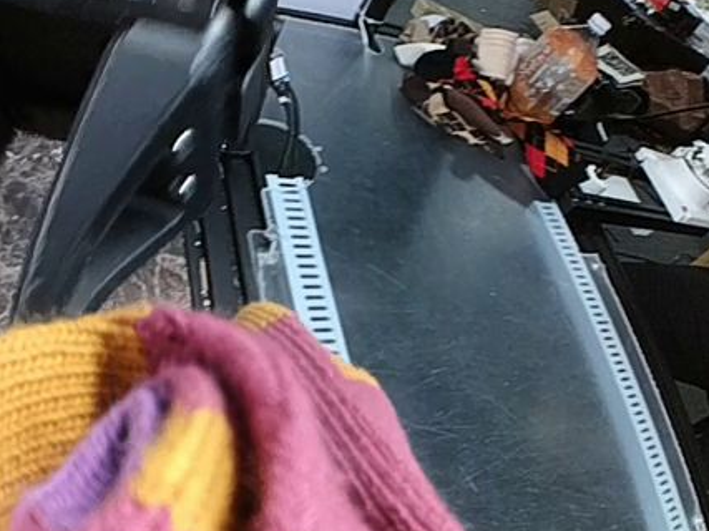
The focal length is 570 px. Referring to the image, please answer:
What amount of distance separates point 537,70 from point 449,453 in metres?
0.578

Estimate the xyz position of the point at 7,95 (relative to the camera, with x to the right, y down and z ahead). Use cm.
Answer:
(-10.3, -5.2, 14.4)

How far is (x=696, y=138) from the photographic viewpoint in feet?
9.961

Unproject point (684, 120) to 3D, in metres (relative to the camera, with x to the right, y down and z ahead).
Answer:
(2.004, -0.889, 2.992)

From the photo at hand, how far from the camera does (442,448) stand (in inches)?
18.33

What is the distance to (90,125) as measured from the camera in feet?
0.340

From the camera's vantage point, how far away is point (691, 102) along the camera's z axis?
302.1cm

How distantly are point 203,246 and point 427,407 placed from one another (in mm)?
242

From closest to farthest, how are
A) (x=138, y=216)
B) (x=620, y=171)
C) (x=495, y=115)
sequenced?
(x=138, y=216), (x=495, y=115), (x=620, y=171)

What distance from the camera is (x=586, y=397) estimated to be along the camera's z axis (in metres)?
0.572

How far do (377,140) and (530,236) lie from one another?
0.725ft

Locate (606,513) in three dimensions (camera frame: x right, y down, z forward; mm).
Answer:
(254, 244, 494)

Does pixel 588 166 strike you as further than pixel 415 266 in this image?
Yes

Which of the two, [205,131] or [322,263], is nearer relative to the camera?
[205,131]

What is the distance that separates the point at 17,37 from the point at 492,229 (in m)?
0.594

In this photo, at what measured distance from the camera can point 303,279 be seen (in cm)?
50.7

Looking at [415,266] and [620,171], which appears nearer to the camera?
[415,266]

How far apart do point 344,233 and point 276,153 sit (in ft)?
0.377

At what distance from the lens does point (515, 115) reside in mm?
760

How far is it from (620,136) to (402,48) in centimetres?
250.2

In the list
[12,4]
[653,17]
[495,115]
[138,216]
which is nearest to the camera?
[12,4]

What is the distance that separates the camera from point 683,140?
3.099 meters

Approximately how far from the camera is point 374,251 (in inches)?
22.15
